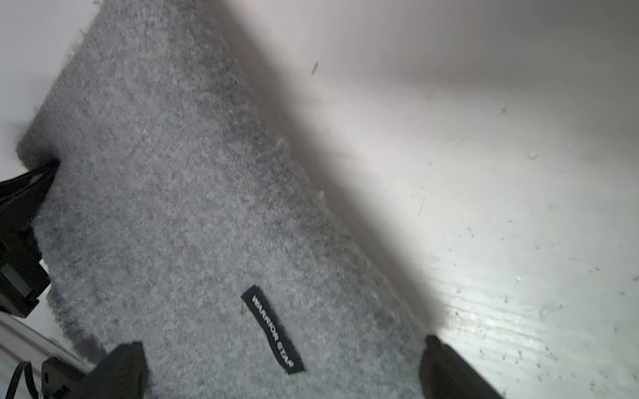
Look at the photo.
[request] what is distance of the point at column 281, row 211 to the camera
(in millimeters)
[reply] Looks like 194 mm.
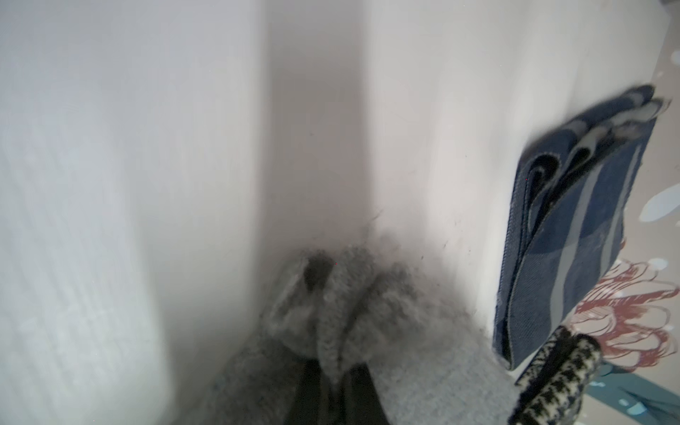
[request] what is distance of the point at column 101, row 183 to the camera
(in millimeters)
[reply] Looks like 62 mm.
